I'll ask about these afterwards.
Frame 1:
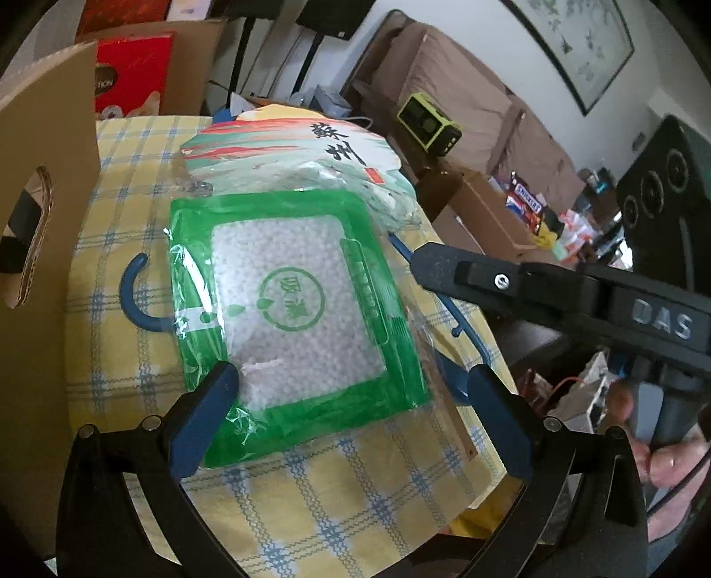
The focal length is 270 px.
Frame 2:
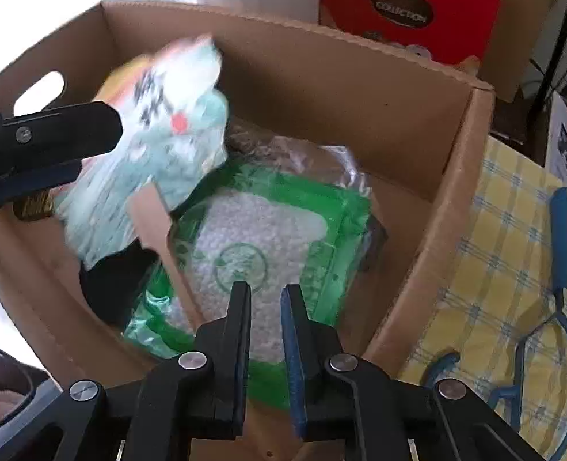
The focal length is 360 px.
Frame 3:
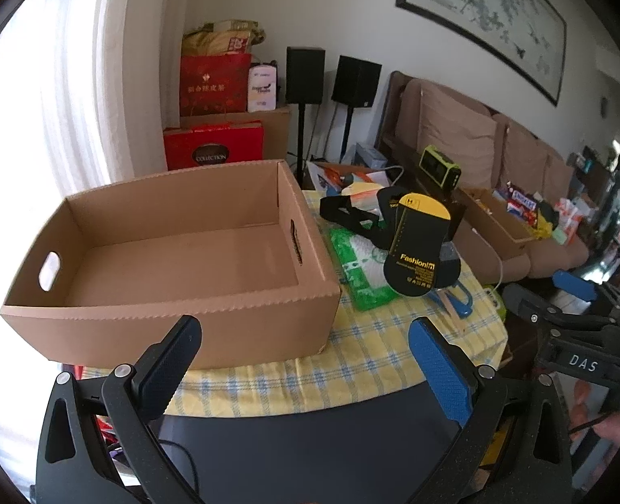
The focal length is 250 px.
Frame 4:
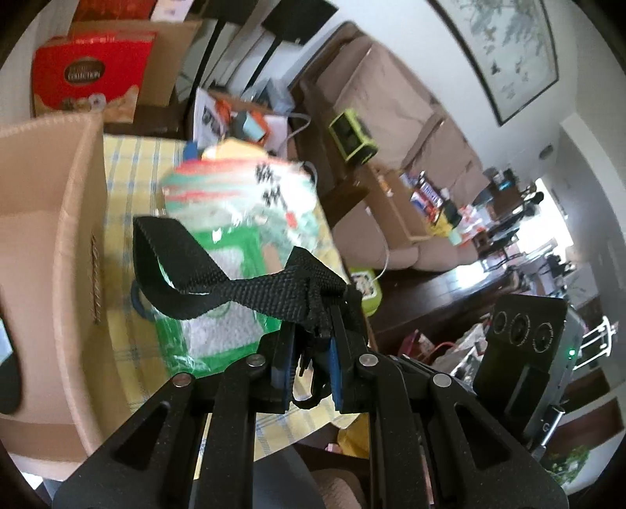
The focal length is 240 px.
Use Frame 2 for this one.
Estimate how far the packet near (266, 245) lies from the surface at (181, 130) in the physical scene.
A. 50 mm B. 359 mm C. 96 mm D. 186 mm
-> C
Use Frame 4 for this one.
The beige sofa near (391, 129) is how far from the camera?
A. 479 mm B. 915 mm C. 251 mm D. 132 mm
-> B
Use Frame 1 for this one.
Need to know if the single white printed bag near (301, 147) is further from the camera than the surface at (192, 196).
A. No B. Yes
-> B
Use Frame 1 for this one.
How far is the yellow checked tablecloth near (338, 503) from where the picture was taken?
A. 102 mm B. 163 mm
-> A
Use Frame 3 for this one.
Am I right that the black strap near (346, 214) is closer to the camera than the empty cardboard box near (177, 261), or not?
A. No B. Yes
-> A
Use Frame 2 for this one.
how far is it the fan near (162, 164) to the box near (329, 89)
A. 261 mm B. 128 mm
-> B
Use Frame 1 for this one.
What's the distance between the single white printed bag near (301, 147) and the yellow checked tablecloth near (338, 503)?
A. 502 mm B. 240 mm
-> B
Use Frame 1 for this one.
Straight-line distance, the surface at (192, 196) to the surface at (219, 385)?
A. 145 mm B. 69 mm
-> A
